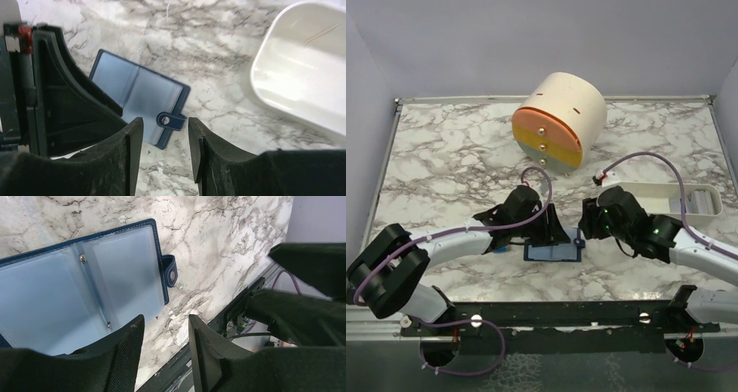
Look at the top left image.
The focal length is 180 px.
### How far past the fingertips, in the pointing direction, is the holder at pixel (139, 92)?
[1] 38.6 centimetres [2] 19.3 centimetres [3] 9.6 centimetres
[3] 9.6 centimetres

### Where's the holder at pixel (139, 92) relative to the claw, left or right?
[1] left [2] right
[1] left

